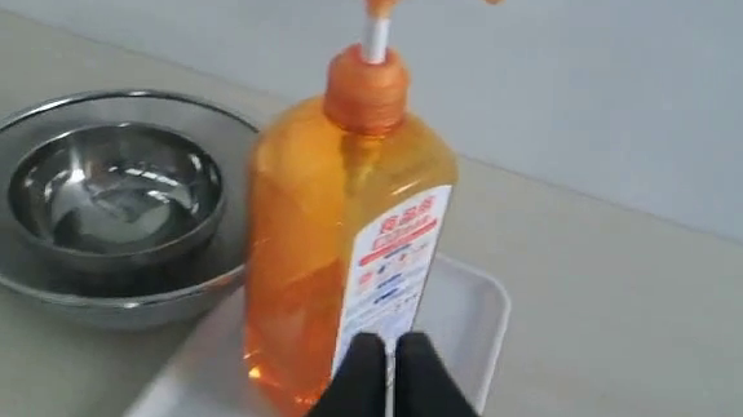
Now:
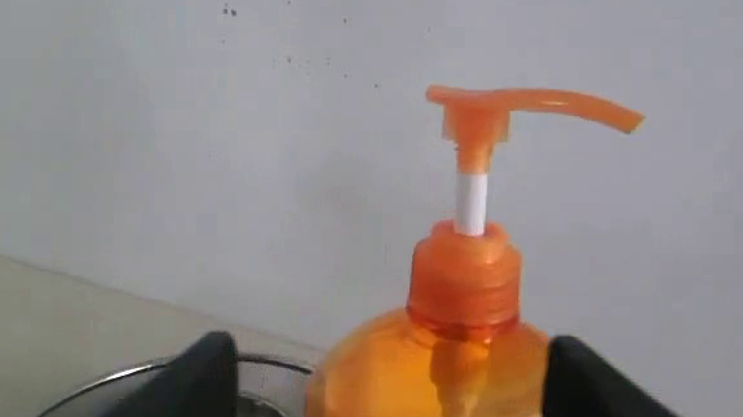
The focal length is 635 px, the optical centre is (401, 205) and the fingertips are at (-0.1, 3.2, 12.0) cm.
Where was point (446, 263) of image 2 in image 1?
[353, 84]
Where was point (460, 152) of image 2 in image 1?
[368, 2]
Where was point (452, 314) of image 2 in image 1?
[356, 120]
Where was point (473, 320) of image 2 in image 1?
[371, 124]
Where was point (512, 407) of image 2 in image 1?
[396, 179]
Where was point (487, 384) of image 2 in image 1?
[380, 163]
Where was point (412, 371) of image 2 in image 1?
[325, 151]
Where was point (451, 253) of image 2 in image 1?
[358, 77]
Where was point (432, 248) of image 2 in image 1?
[343, 70]
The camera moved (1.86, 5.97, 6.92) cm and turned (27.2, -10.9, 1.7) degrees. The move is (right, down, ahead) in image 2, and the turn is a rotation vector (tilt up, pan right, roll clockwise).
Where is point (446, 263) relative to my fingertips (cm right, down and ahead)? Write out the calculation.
In image 1: (353, 84)
Lens distortion: small
Corrected for the turn = (353, 84) rotated by (-27.2, 10.9, -1.7) degrees = (478, 393)
Shift in y = 393 − 263 = 130 px
Pixels from centre = 393 − 205 = 188 px
Depth = (focal length × move down − pixels from centre × move ahead) / shift = (635 × 5.97 − 188 × 6.92) / 130 = (3790.95 − 1300.96) / 130 = 2489.99 / 130 = 19.2 cm
Right of the camera = (x − centre x) × depth / focal length = (446 − 401) × 19.2 / 635 = 1.4 cm
Down from the camera = (y − centre y) × depth / focal length = (263 − 205) × 19.2 / 635 = 1.8 cm
From the fingertips = (right, down, depth) − fingertips = (1.4, 1.8, 19.2) − (-0.1, 3.2, 12.0) = (1.5, -1.4, 7.2) cm
Between the fingers? no
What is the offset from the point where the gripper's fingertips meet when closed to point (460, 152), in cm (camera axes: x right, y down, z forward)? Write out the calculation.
In image 1: (368, 2)
Lens distortion: small
Corrected for the turn = (368, 2) rotated by (-27.2, 10.9, -1.7) degrees = (489, 311)
Shift in y = 311 − 152 = 159 px
Pixels from centre = 311 − 205 = 106 px
Depth = (focal length × move down − pixels from centre × move ahead) / shift = (635 × 5.97 − 106 × 6.92) / 159 = (3790.95 − 733.52) / 159 = 3057.43 / 159 = 19.2 cm
Right of the camera = (x − centre x) × depth / focal length = (460 − 401) × 19.2 / 635 = 1.8 cm
Down from the camera = (y − centre y) × depth / focal length = (152 − 205) × 19.2 / 635 = -1.6 cm
From the fingertips = (right, down, depth) − fingertips = (1.8, -1.6, 19.2) − (-0.1, 3.2, 12.0) = (1.9, -4.8, 7.2) cm
Between the fingers? no
